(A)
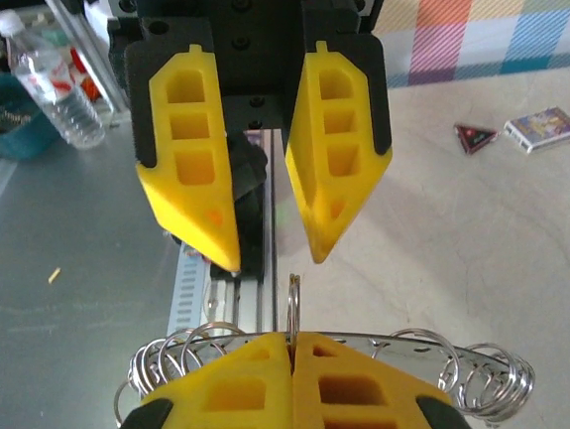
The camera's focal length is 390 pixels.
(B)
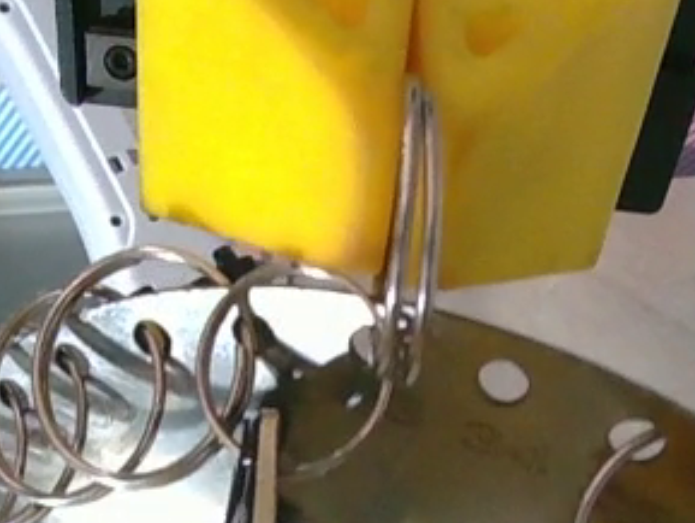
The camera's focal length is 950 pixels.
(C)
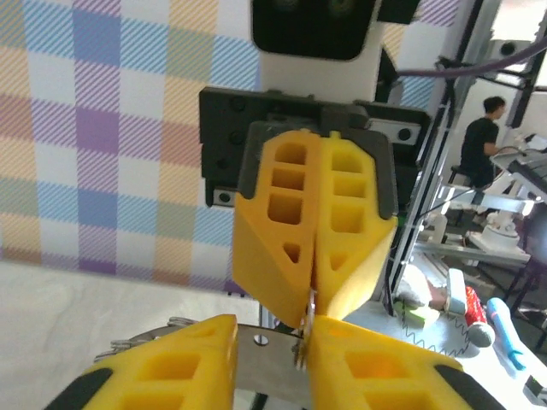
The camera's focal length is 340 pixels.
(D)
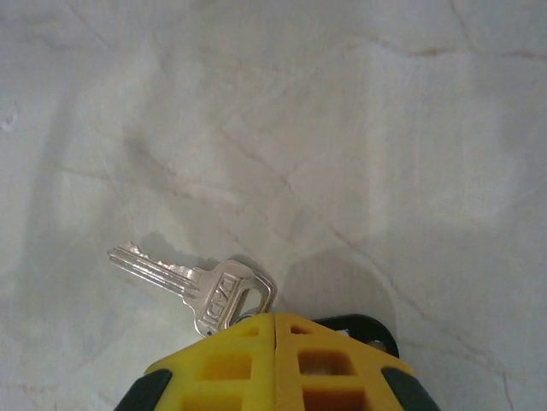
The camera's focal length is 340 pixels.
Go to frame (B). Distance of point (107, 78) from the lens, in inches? ~6.2 inches
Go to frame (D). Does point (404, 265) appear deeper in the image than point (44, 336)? no
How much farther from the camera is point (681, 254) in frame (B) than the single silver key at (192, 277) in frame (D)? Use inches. 23.4 inches
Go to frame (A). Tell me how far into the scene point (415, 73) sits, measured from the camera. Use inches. ~29.1 inches
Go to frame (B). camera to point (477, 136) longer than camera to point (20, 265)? no
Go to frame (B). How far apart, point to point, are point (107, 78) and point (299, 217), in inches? ~3.6 inches
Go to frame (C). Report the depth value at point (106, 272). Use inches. ~31.9 inches
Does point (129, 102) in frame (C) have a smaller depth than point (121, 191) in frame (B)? no
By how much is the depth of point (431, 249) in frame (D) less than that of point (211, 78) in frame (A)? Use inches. 0.8 inches
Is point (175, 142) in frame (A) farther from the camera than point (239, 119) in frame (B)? yes
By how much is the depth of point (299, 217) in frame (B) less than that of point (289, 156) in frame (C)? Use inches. 1.5 inches
